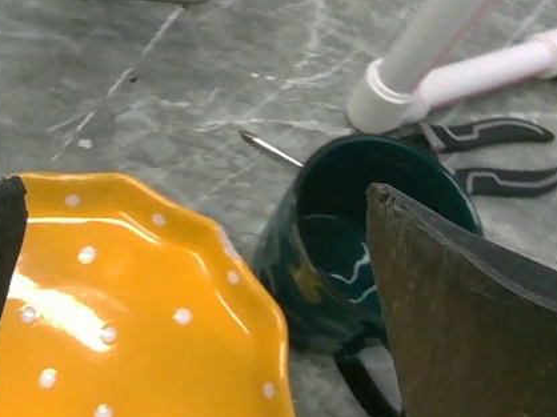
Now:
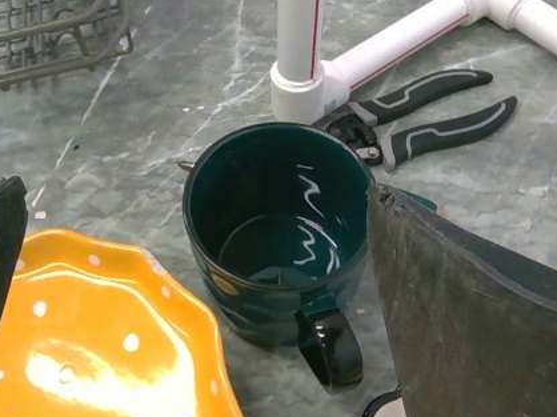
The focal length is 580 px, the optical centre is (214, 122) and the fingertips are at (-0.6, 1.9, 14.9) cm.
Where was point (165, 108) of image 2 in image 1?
[234, 67]
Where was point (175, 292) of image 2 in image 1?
[243, 280]
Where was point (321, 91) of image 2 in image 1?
[409, 106]
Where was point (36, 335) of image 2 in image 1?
[79, 282]
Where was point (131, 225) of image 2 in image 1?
[180, 183]
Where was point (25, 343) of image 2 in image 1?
[67, 287]
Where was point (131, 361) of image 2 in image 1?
[179, 337]
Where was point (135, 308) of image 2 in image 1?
[193, 283]
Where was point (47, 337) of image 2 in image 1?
[91, 288]
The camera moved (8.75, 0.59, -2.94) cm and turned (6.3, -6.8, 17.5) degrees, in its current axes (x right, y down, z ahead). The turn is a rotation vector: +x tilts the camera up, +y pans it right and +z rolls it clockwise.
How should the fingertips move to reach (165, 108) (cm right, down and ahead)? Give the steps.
Same point in image 1: (234, 67)
Lens distortion: small
Without the rotation = (234, 67) rotated by (-6.3, 6.8, -17.5) degrees = (294, 116)
Shift in x = 294 − 165 = 129 px
Pixels from centre = 294 − 214 = 80 px
Depth = (focal length × move right − pixels from centre × move ahead) ÷ shift = (580 × 8.75 − 80 × (-2.94)) ÷ 129 = (5075 − (-235.2)) ÷ 129 = 5310.2 ÷ 129 = 41.2 cm
Right of the camera = (x − centre x) × depth ÷ focal length = (165 − 214) × 41.2 ÷ 580 = -3.5 cm
Down from the camera = (y − centre y) × depth ÷ focal length = (108 − 122) × 41.2 ÷ 580 = -1.0 cm
Offset = (right, down, depth) − fingertips = (-3.5, -1.0, 41.2) − (-0.6, 1.9, 14.9) = (-2.9, -2.9, 26.3) cm
Between the fingers? no
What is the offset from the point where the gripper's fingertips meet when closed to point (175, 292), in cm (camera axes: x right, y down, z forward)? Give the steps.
Same point in image 1: (243, 280)
Lens distortion: small
Without the rotation = (243, 280) rotated by (-6.3, 6.8, -17.5) degrees = (373, 326)
Shift in x = 373 − 175 = 198 px
Pixels from centre = 373 − 214 = 159 px
Depth = (focal length × move right − pixels from centre × move ahead) ÷ shift = (580 × 8.75 − 159 × (-2.94)) ÷ 198 = (5075 − (-467.46)) ÷ 198 = 5542.46 ÷ 198 = 28.0 cm
Right of the camera = (x − centre x) × depth ÷ focal length = (175 − 214) × 28.0 ÷ 580 = -1.9 cm
Down from the camera = (y − centre y) × depth ÷ focal length = (292 − 122) × 28.0 ÷ 580 = 8.2 cm
Offset = (right, down, depth) − fingertips = (-1.9, 8.2, 28.0) − (-0.6, 1.9, 14.9) = (-1.3, 6.3, 13.1) cm
Between the fingers? no
